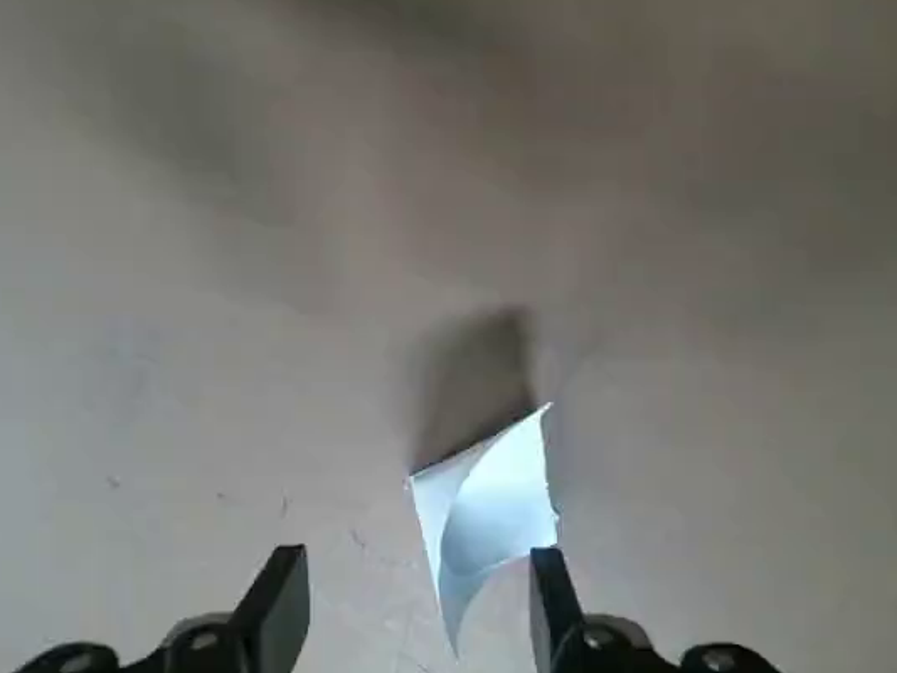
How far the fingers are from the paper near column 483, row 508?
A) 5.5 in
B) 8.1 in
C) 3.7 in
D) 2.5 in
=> D
